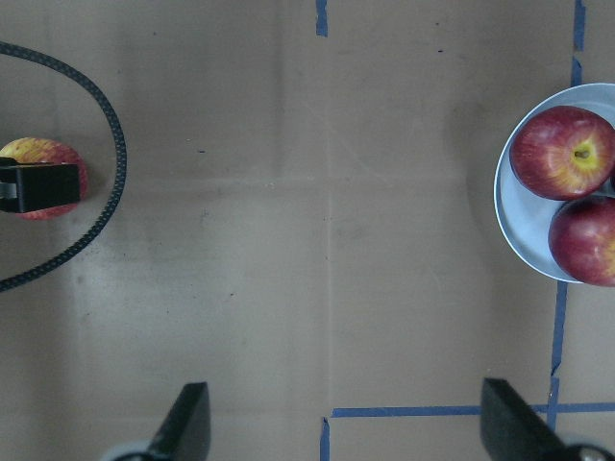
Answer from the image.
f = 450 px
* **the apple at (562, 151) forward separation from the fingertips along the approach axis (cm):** 20.6
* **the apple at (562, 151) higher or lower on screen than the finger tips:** higher
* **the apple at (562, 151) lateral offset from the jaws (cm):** 18.7 to the right
